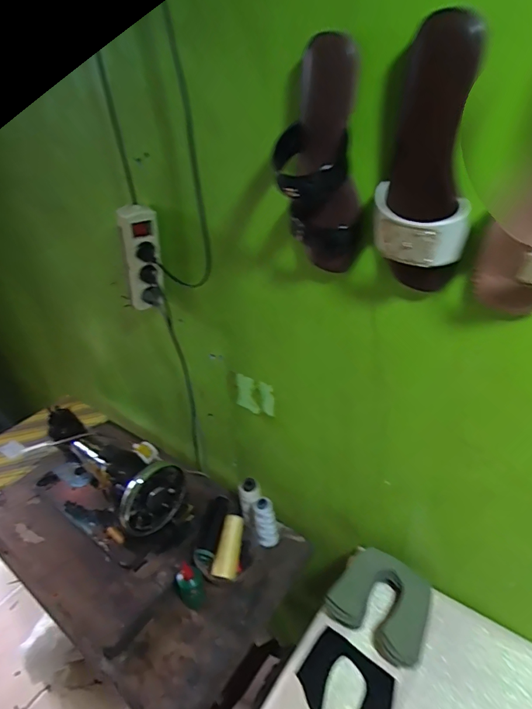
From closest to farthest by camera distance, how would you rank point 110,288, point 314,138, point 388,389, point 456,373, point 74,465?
1. point 314,138
2. point 456,373
3. point 388,389
4. point 110,288
5. point 74,465

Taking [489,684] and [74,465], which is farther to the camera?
[74,465]

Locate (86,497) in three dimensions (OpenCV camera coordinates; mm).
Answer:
(-409, 325, 989)

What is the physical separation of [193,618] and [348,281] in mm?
648

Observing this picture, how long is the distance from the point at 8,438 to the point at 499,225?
3.956 feet

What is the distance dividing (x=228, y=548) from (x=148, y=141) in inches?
27.49

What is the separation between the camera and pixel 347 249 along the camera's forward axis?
19.97 inches

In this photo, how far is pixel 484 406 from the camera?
53.7cm

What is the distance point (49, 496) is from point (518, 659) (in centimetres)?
94.6

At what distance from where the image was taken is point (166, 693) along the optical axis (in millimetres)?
675

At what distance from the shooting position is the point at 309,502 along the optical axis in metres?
0.90

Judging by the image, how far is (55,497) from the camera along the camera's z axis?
0.98 metres

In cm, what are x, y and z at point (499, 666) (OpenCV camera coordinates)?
(35.6, 47.6, 66.0)

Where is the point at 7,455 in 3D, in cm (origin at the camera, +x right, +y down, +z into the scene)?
(-64.7, 25.3, 108.9)

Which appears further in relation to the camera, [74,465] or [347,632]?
[74,465]

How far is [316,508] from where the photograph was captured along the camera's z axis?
892 mm

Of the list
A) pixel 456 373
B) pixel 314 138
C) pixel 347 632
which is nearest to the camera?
pixel 314 138

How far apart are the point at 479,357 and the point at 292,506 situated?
0.58 m

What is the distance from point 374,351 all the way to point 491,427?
176mm

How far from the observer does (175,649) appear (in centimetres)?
72.7

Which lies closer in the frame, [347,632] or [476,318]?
[476,318]

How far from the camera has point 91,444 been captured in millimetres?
867

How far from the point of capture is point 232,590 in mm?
814
